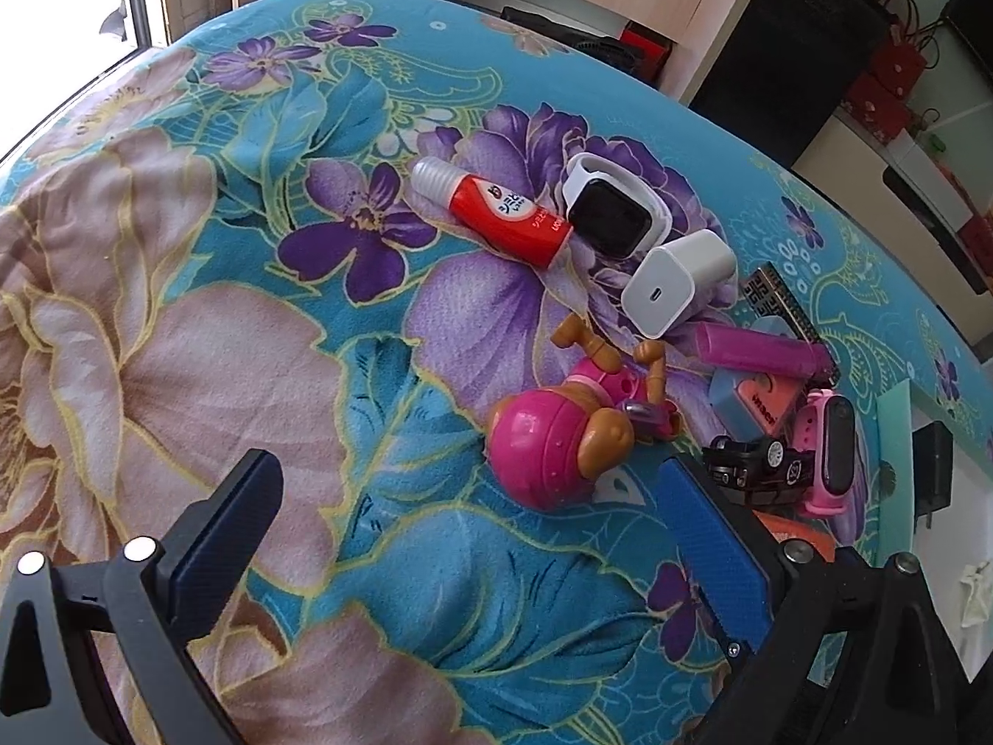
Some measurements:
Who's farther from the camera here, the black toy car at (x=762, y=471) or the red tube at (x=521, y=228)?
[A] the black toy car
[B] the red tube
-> [B]
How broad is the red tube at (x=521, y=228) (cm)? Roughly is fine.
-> 2 centimeters
